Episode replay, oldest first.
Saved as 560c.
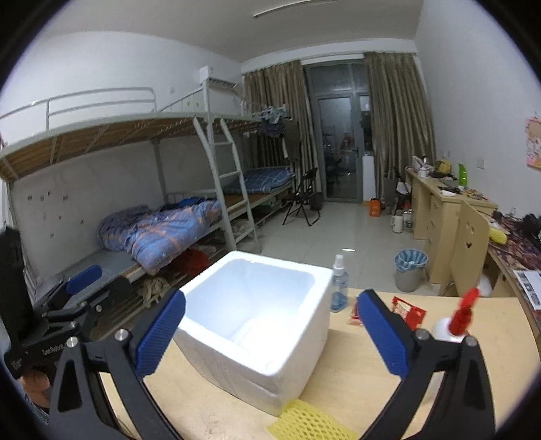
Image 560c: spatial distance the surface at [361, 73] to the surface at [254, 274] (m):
3.81
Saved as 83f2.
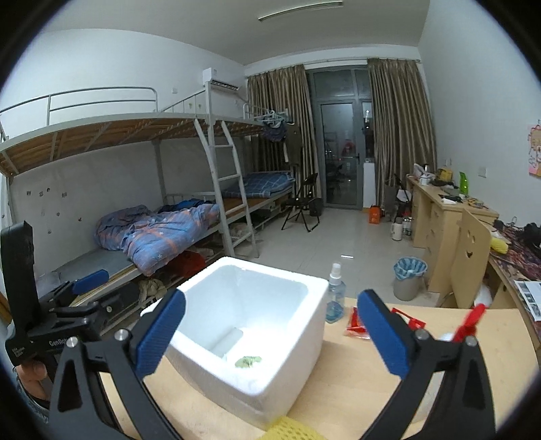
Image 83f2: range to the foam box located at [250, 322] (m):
0.33
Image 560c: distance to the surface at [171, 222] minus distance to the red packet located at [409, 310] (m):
1.06
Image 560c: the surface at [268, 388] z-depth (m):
0.16
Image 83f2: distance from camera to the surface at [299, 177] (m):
3.56
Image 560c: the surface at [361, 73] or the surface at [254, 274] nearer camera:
surface at [254, 274]
